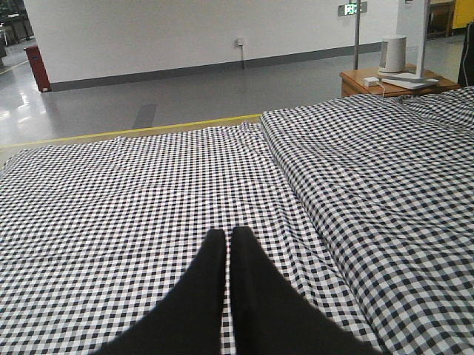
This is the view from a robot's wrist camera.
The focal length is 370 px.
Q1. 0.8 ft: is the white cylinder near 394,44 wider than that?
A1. no

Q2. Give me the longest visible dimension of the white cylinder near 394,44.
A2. 0.6 ft

